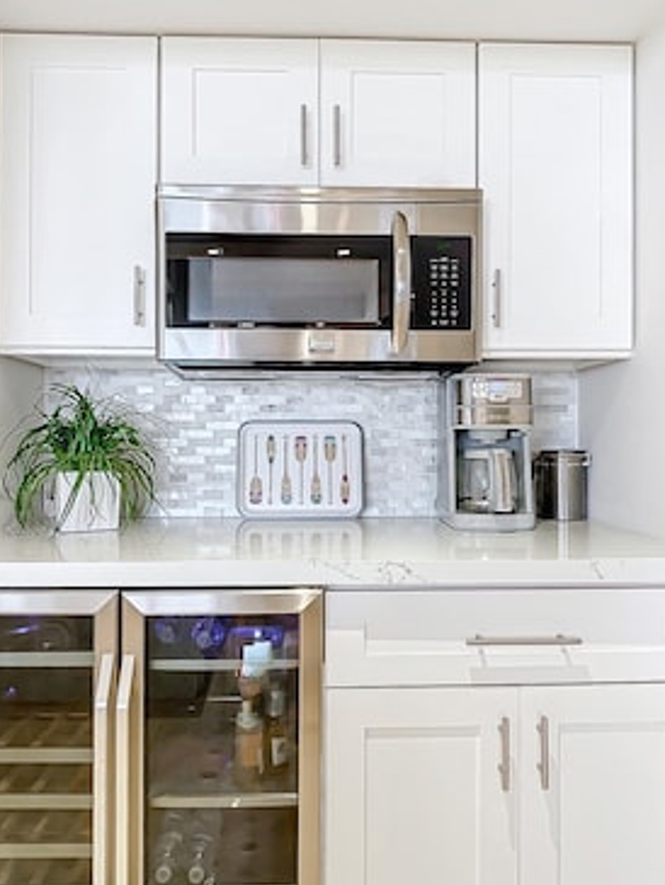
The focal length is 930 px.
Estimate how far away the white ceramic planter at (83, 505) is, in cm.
230.1
